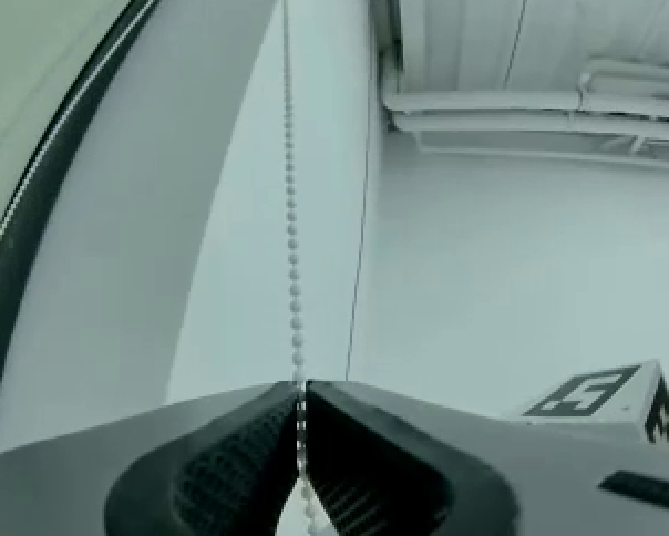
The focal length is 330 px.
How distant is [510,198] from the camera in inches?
68.19

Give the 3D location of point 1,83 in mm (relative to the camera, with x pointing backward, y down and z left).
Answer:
(-211, -179, 337)

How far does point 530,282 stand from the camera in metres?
1.610

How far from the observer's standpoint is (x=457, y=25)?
1370 mm

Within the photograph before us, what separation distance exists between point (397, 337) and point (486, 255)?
616 mm

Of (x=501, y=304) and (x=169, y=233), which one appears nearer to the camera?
(x=169, y=233)

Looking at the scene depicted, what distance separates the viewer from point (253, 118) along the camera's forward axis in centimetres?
32.0

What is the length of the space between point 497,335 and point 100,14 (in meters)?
1.795

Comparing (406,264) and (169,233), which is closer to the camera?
(169,233)

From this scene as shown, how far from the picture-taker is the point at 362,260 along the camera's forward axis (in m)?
1.115

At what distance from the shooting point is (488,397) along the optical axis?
1.495 m

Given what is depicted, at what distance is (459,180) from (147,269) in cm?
182.0

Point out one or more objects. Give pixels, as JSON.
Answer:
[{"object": "white bead chain", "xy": [293, 253]}]

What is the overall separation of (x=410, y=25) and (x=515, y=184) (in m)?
1.027

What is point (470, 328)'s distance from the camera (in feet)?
5.220

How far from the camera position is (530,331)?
1.550 meters

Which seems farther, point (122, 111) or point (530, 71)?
point (530, 71)

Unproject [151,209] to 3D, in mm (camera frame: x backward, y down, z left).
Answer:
(-287, -53, 174)
